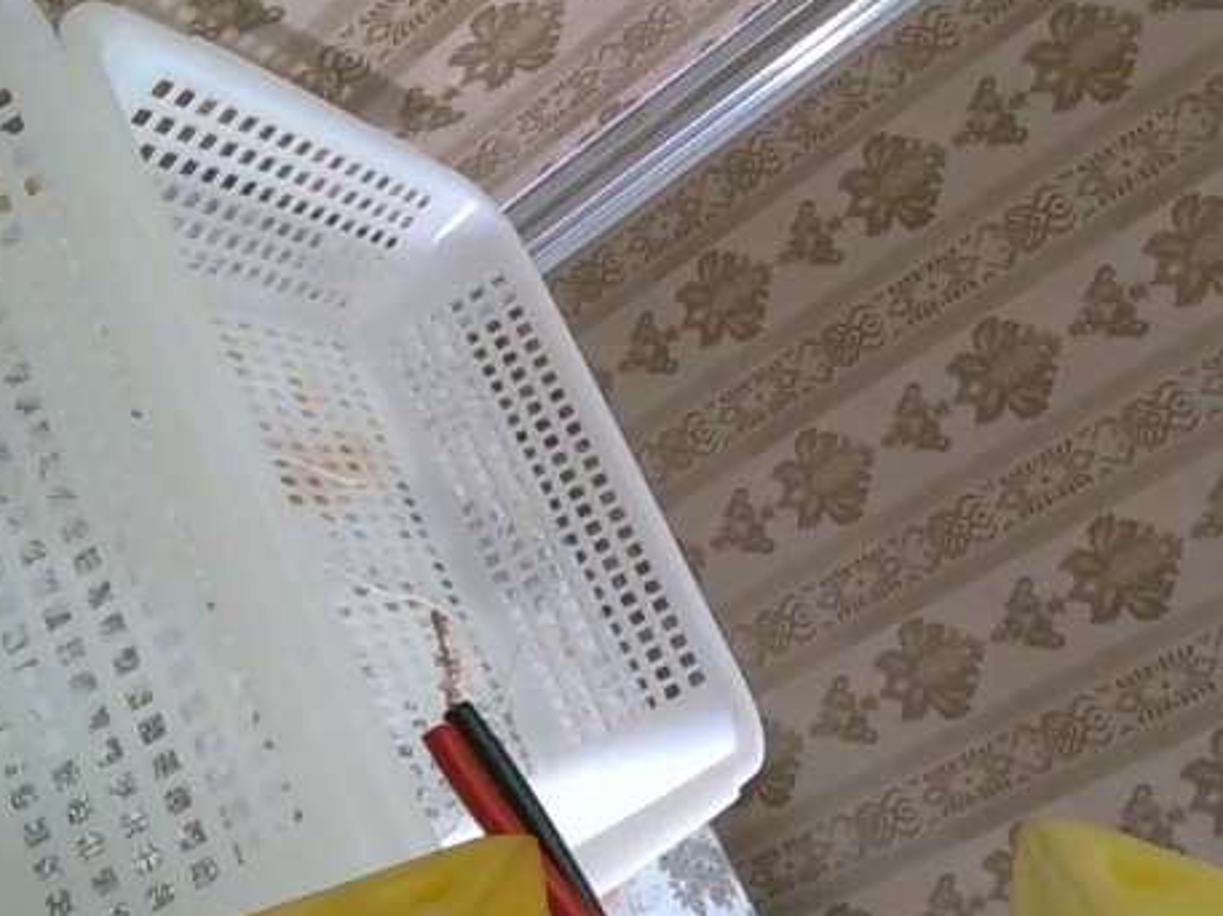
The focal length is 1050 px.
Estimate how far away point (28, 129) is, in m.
0.312
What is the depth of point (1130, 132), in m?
0.622
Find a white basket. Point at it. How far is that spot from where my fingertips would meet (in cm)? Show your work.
Where the fingertips would meet: pixel (781, 879), depth ≈ 9.4 cm
White basket: pixel (458, 475), depth ≈ 55.7 cm
Ahead = object depth - fingertip depth = 55.7 - 9.4 = 46.3 cm
Right of the fingertips ≈ -16.3 cm
Down from the fingertips ≈ -4.6 cm
Straight-line distance = sqrt(ahead^2 + right^2 + down^2) = sqrt(46.3^2 + (-16.3)^2 + (-4.6)^2) = 49.3 cm
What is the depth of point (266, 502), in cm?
30.4
